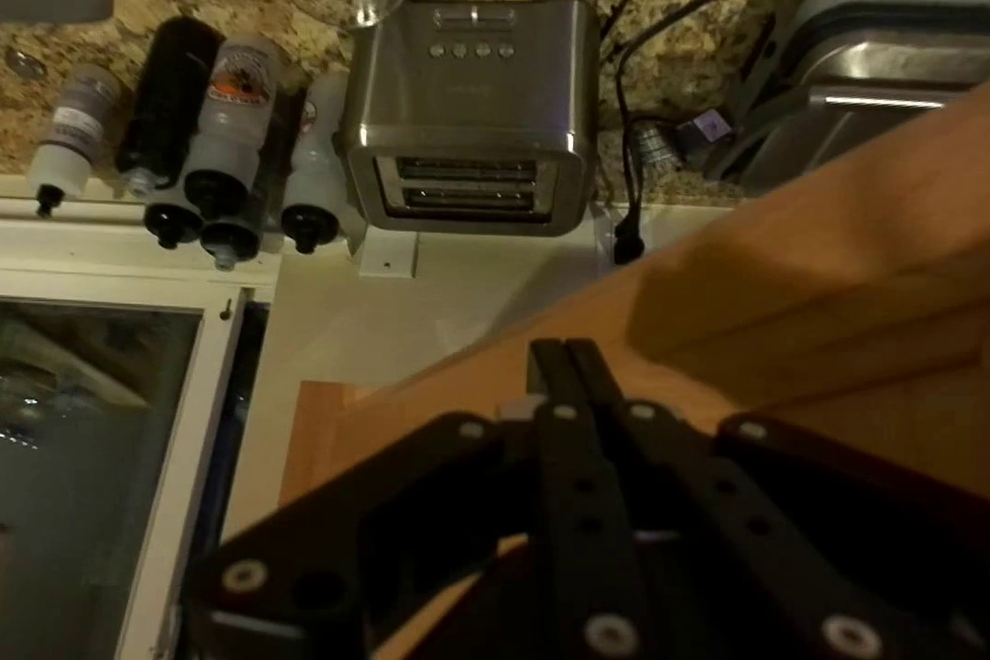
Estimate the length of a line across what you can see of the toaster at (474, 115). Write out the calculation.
Actual span ≈ 25.4 cm
Opposite edges: (343, 112), (595, 119)
Apparent span = √((595 − 343)² + (119 − 112)²) = 252 px
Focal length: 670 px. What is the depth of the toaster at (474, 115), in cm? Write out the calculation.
Distance = focal length × actual span ÷ apparent span = 670 × 25.4 ÷ 252 = 67.5 cm
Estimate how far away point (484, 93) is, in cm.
67.1
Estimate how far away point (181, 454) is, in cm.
84.9
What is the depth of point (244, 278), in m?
0.908
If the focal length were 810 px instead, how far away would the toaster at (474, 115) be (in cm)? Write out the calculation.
Distance = focal length × actual span ÷ apparent span = 810 × 25.4 ÷ 252 = 81.6 cm
